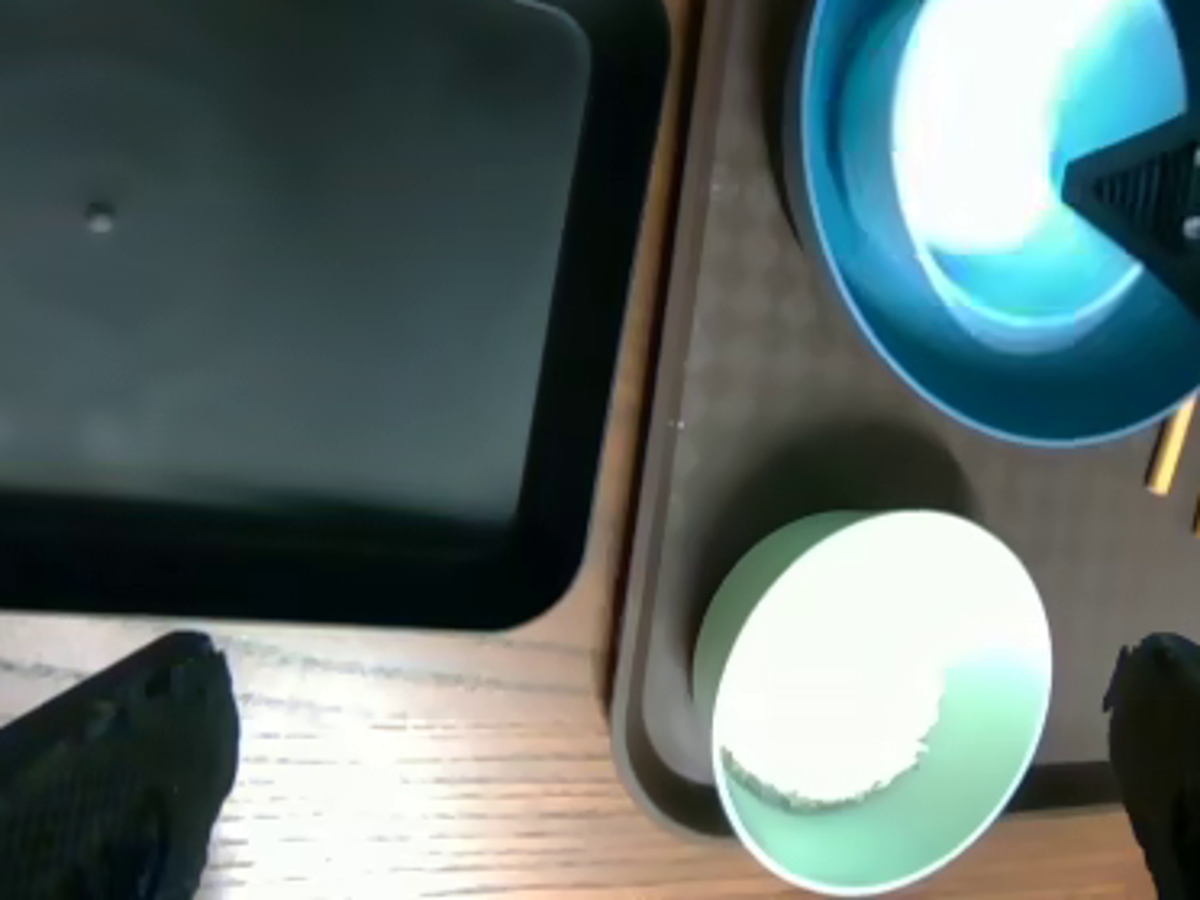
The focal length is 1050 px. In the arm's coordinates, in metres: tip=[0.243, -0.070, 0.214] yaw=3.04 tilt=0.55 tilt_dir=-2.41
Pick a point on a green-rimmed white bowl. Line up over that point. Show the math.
Green-rimmed white bowl: at (920, 624)
Spot straight below the gripper: (369, 396)
Gap right in the picture ≈ 0.176 m
Gap up in the picture ≈ -0.083 m
Picture right, in the arm's axes = (cos(yaw), sin(yaw)) = (cos(3.04), sin(3.04)) = (-0.995, 0.101)
Picture up, in the arm's axes = (-sin(yaw), cos(yaw)) = (-0.101, -0.995)
Move = gap right × picture right + gap up × picture up = 0.176 × (-0.995, 0.101) + (-0.083) × (-0.101, -0.995) = (-0.167, 0.100) m
Goal = tip + move = (0.243, -0.070) + (-0.167, 0.100) = (0.076, 0.030) m
Distance to move = √((-0.167)² + 0.100²) = 0.195 m
Lined up already (within 0.02 m)? 0.195 ≥ 0.02, so no
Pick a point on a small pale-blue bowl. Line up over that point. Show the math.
Small pale-blue bowl: at (1001, 95)
Spot straight below the gripper: (369, 396)
Gap right in the picture ≈ 0.206 m
Gap up in the picture ≈ 0.096 m
Picture right, in the arm's axes = (cos(yaw), sin(yaw)) = (cos(3.04), sin(3.04)) = (-0.995, 0.101)
Picture up, in the arm's axes = (-sin(yaw), cos(yaw)) = (-0.101, -0.995)
Move = gap right × picture right + gap up × picture up = 0.206 × (-0.995, 0.101) + 0.096 × (-0.101, -0.995) = (-0.215, -0.075) m
Goal = tip + move = (0.243, -0.070) + (-0.215, -0.075) = (0.028, -0.145) m
Distance to move = √((-0.215)² + (-0.075)²) = 0.228 m
Lined up already (within 0.02 m)? 0.228 ≥ 0.02, so no
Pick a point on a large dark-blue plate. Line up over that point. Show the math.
Large dark-blue plate: at (1050, 385)
Spot straight below the gripper: (369, 396)
Gap right in the picture ≈ 0.221 m
Gap up in the picture ≈ -0.003 m
Picture right, in the arm's axes = (cos(yaw), sin(yaw)) = (cos(3.04), sin(3.04)) = (-0.995, 0.101)
Picture up, in the arm's axes = (-sin(yaw), cos(yaw)) = (-0.101, -0.995)
Move = gap right × picture right + gap up × picture up = 0.221 × (-0.995, 0.101) + (-0.003) × (-0.101, -0.995) = (-0.220, 0.025) m
Goal = tip + move = (0.243, -0.070) + (-0.220, 0.025) = (0.023, -0.045) m
Distance to move = √((-0.220)² + 0.025²) = 0.221 m
Lined up already (within 0.02 m)? 0.221 ≥ 0.02, so no
